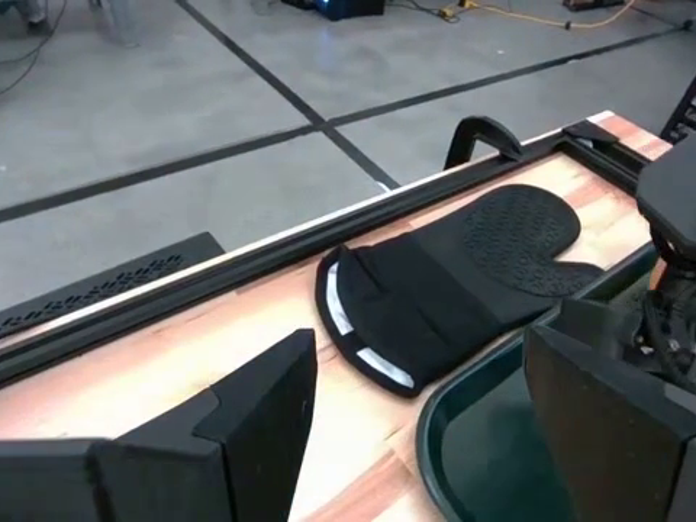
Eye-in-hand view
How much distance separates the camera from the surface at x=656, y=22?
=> ~160.4 inches
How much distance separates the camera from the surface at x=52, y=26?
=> ~110.6 inches
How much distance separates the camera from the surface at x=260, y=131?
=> ~88.2 inches
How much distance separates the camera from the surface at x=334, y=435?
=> ~13.5 inches
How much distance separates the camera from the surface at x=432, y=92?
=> ~106.0 inches
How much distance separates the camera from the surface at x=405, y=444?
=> ~13.4 inches
